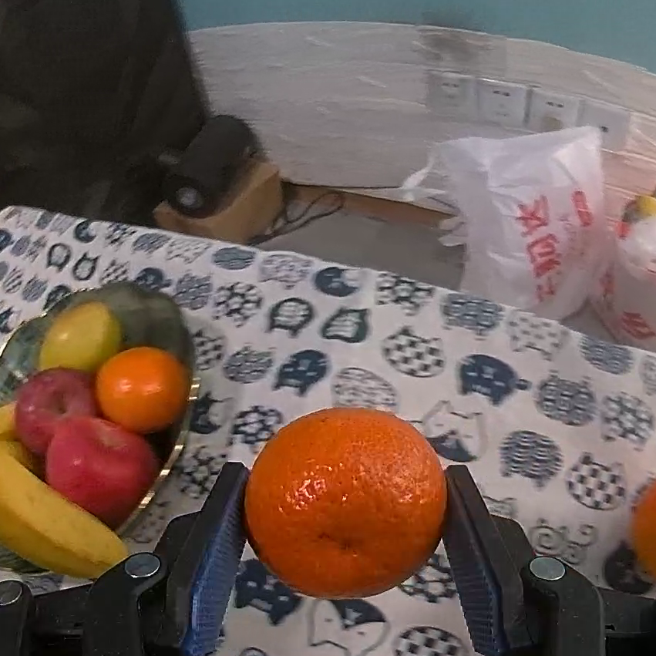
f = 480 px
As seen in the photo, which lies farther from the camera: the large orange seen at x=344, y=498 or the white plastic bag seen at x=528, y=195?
the white plastic bag
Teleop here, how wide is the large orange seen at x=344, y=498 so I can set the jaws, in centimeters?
4.3 centimeters
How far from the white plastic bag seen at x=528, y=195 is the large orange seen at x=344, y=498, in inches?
25.7 inches
